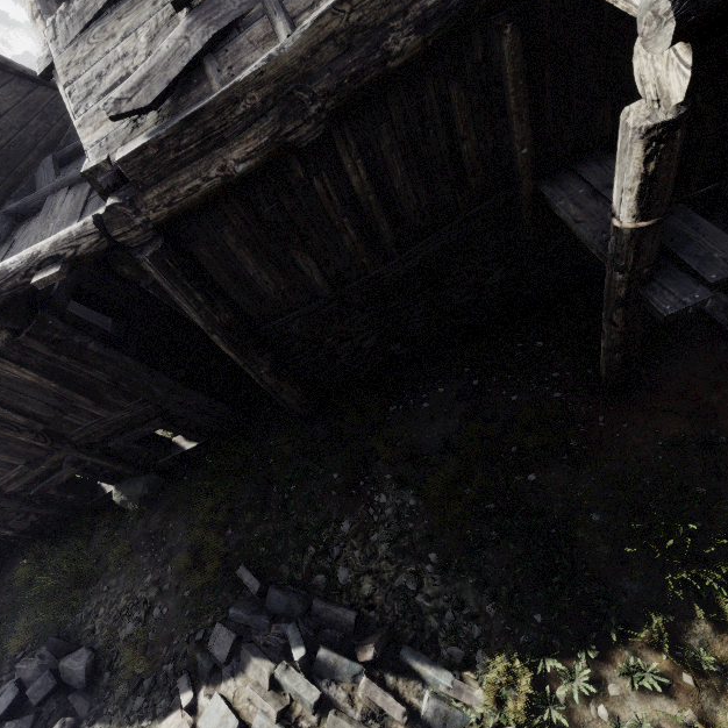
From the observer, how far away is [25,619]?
8.03m

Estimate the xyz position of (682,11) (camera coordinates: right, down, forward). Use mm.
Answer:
(1817, -2015, 2118)

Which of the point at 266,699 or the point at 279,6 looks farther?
the point at 266,699

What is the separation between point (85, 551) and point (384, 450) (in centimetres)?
702

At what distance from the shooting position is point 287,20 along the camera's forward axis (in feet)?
12.4

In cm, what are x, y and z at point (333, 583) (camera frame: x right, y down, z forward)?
(-47, 335, 570)

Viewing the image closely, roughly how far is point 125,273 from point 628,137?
5965 millimetres

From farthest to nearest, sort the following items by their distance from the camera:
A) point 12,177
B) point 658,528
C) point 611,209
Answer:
point 12,177, point 658,528, point 611,209

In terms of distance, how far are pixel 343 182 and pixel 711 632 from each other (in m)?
6.61

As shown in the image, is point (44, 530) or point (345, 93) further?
point (44, 530)

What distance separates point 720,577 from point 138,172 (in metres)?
7.74

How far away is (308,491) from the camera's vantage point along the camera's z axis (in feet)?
22.4

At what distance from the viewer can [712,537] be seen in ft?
13.2

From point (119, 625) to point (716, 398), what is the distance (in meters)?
10.5

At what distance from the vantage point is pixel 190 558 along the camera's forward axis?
22.5ft

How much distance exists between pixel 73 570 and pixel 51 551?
1691 millimetres

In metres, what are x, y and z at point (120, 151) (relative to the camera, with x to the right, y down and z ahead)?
(-2.79, -2.43, 4.26)

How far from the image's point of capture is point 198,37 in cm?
396

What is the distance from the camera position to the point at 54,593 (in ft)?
25.5

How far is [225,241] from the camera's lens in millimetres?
5069

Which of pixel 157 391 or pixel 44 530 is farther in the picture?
pixel 44 530

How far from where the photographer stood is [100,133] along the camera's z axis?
4.42 metres

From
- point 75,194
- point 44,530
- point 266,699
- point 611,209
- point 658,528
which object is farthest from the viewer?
point 44,530
